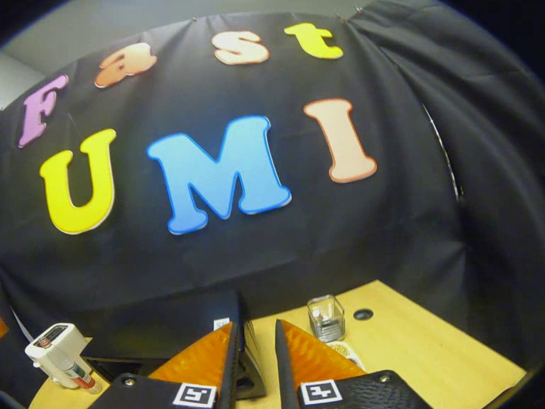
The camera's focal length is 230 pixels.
estimated depth of the surface at (x=159, y=270)	56.4cm
Euclidean distance the surface at (x=145, y=214) to the surface at (x=186, y=133)	27.7cm
camera depth of the surface at (x=248, y=151)	59.5cm
which farther the surface at (x=201, y=322) or the surface at (x=261, y=96)	the surface at (x=261, y=96)
spatial distance the surface at (x=303, y=113) to the surface at (x=159, y=270)	66.5cm
